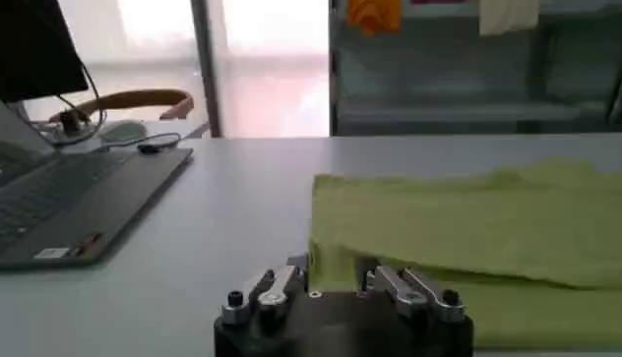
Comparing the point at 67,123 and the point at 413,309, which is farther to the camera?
the point at 67,123

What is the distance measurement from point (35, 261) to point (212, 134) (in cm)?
167.7

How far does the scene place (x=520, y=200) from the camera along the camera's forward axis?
42.0cm

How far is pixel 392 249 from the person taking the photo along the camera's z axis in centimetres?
33.4

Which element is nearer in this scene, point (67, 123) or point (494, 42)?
point (67, 123)

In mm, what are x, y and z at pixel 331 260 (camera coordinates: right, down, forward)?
(20, 81, 320)

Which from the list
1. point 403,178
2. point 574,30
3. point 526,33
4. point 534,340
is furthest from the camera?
point 526,33

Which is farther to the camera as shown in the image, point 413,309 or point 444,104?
point 444,104

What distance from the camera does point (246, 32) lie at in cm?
171.7

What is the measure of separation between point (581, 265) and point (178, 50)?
1.97 meters

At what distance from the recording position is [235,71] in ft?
5.89

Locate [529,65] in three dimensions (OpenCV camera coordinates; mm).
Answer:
(1004, -519, 1478)

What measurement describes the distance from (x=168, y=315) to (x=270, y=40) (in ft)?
5.51

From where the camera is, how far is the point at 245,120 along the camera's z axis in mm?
1898

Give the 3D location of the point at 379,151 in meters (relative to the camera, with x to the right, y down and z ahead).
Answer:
(0.132, -0.051, 0.627)

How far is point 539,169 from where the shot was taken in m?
0.50

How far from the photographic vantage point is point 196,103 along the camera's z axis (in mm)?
1903

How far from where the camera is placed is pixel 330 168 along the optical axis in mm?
552

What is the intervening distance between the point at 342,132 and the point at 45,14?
3.820ft

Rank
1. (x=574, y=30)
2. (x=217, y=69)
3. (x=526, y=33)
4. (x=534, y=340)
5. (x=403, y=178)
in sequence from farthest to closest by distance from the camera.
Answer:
(x=217, y=69)
(x=526, y=33)
(x=574, y=30)
(x=403, y=178)
(x=534, y=340)

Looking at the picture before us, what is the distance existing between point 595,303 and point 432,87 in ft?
4.74

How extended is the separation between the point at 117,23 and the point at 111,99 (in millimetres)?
421

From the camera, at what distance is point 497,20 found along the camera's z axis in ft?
3.60
